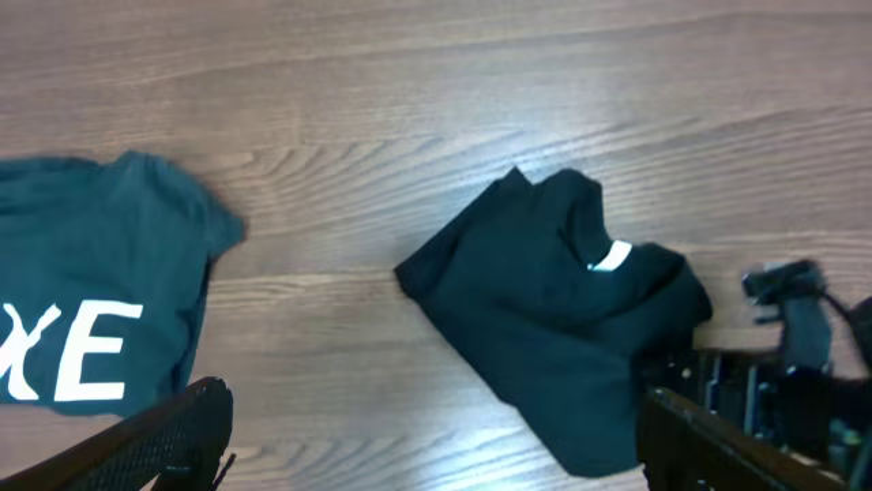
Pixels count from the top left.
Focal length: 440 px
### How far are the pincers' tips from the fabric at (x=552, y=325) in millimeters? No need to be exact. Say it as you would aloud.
Three hundred eighteen millimetres.

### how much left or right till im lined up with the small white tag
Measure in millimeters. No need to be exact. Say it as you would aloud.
One hundred fifty-eight millimetres right.

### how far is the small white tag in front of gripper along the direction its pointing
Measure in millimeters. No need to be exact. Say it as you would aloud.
Two hundred eighty millimetres.

